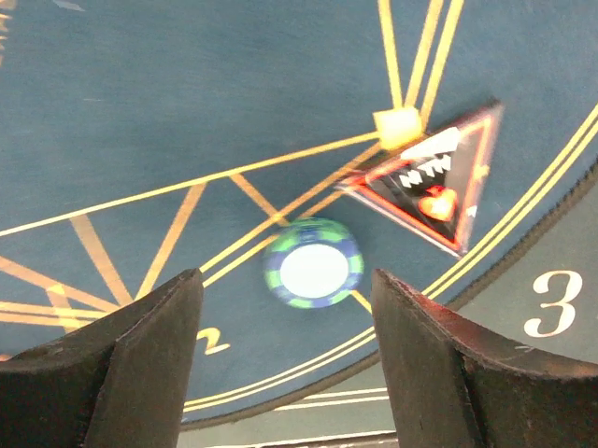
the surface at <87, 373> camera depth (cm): 6
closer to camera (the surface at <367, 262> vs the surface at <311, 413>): surface at <367, 262>
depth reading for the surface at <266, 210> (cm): 18
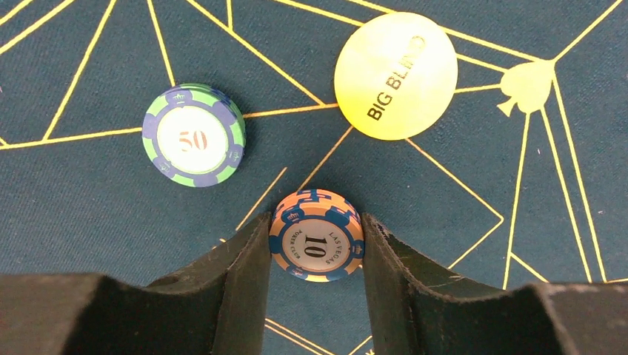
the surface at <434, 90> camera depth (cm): 13
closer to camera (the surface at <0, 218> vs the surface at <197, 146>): surface at <197, 146>
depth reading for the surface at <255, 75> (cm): 13
